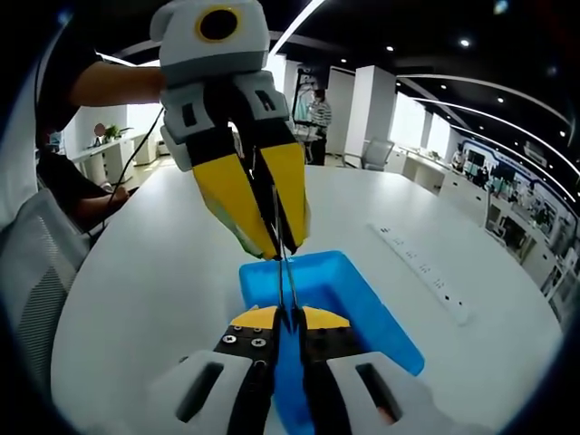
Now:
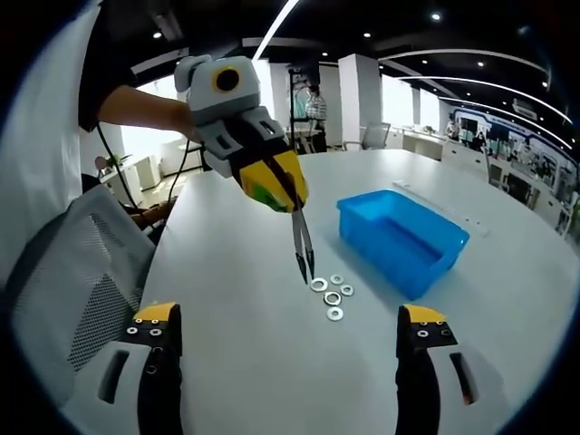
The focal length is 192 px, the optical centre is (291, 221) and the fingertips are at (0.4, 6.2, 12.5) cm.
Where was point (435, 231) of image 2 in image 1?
[382, 334]
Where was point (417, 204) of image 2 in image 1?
[367, 284]
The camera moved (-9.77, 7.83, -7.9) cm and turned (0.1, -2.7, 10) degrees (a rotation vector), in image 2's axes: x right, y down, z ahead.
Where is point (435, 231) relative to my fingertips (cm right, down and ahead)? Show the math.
Match in image 1: (382, 334)
Lens distortion: too large to triangulate
Depth ≈ 22.1 cm
Right of the camera ≈ 21.0 cm
Down from the camera ≈ 1.4 cm
From the fingertips = (right, down, depth) − fingertips = (21.0, 1.4, 22.1) − (0.4, 6.2, 12.5) = (20.6, -4.8, 9.6) cm
Between the fingers? no
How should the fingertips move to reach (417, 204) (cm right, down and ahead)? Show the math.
Match in image 1: (367, 284)
Lens distortion: too large to triangulate
Depth ≈ 24.9 cm
Right of the camera ≈ 19.5 cm
Down from the camera ≈ -2.7 cm
From the fingertips = (right, down, depth) − fingertips = (19.5, -2.7, 24.9) − (0.4, 6.2, 12.5) = (19.1, -8.9, 12.4) cm
Between the fingers? no
